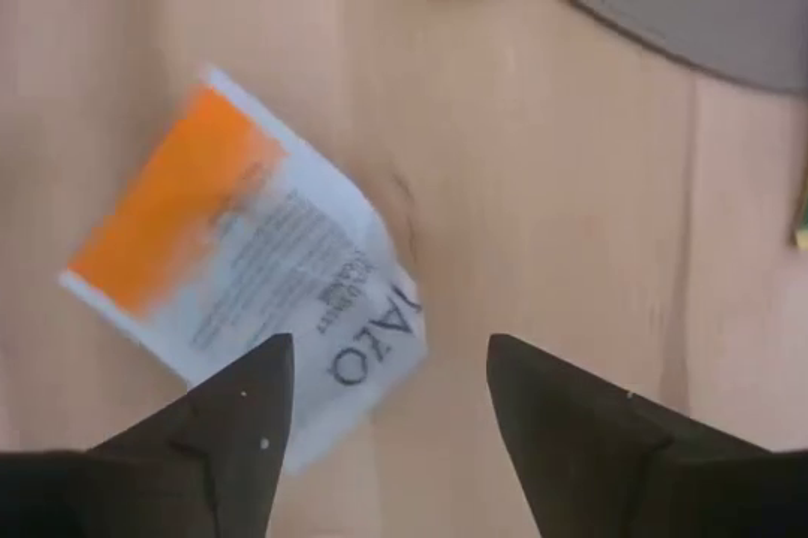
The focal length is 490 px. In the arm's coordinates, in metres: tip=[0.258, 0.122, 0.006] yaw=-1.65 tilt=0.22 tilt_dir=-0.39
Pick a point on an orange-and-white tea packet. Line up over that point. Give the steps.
Orange-and-white tea packet: at (243, 277)
Going straight down, the gripper lands at: (384, 330)
Offset right in the image ≈ -0.037 m
Offset up in the image ≈ 0.015 m
Image right, in the arm's axes = (cos(yaw), sin(yaw)) = (cos(-1.65), sin(-1.65)) = (-0.079, -0.997)
Image up, in the arm's axes = (-sin(yaw), cos(yaw)) = (0.997, -0.079)
Move = offset right × image right + offset up × image up = -0.037 × (-0.079, -0.997) + 0.015 × (0.997, -0.079) = (0.018, 0.036) m
New position = tip + move = (0.258, 0.122) + (0.018, 0.036) = (0.276, 0.158) m
Length of the move = √(0.018² + 0.036²) = 0.040 m
Lined up already (within 0.02 m)? 0.040 ≥ 0.02, so no
